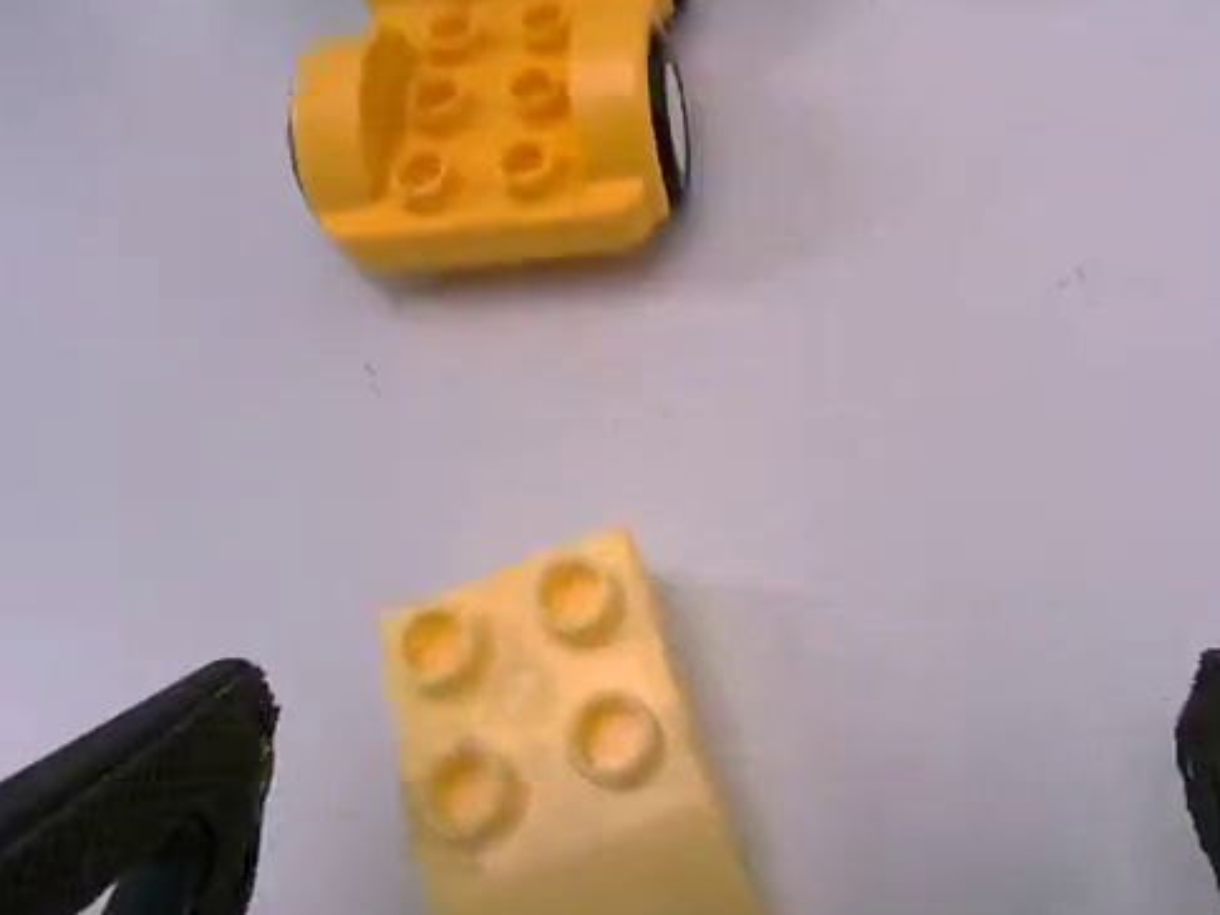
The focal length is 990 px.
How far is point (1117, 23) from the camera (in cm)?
18.0
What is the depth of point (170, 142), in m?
0.197
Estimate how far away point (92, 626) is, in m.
0.144
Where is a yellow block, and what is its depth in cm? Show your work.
Pixel: (578, 807)
Opposite edges: (410, 833), (696, 733)
Size in pixels = sqrt((696 - 410)**2 + (833 - 733)**2) = 303 px
Real size ~ 3.2 cm
Distance = focal length * real size / size in pixels = 990 * 3.2 / 303 = 10.5 cm
